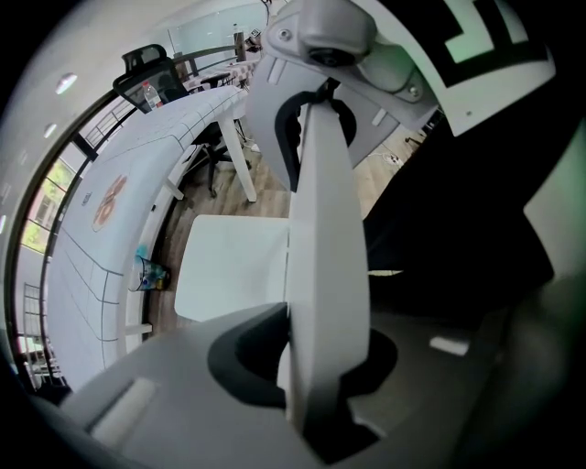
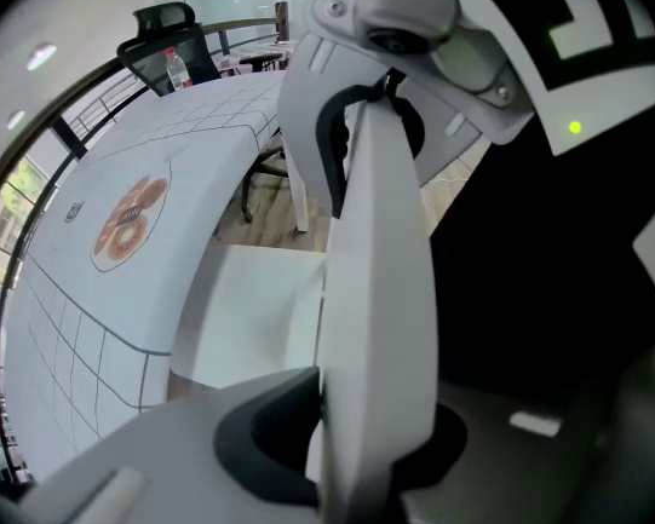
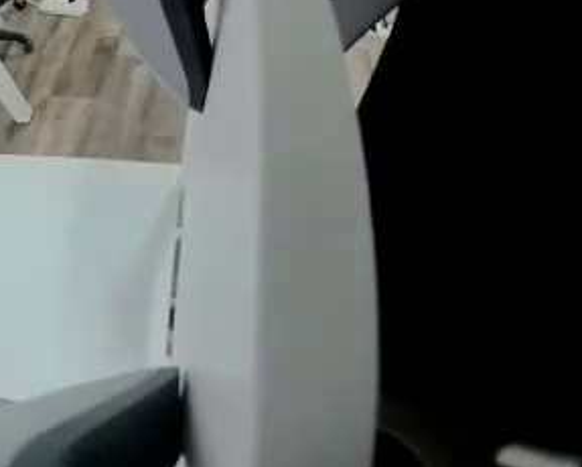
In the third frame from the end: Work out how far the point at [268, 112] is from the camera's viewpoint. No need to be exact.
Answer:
3 in.
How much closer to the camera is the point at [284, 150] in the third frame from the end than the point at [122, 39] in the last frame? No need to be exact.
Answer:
32 in.
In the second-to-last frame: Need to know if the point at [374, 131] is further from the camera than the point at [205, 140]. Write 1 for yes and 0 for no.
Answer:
0
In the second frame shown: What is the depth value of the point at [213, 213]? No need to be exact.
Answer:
7 in.
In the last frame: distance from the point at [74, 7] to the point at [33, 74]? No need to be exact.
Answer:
16 in.
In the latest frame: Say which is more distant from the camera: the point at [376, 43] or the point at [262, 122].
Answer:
The point at [376, 43].
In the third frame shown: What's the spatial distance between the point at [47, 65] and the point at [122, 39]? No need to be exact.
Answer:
12 in.
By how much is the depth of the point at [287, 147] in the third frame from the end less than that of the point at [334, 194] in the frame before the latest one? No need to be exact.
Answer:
1 in.
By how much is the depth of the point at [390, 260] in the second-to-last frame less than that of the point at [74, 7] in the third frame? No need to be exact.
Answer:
32 in.
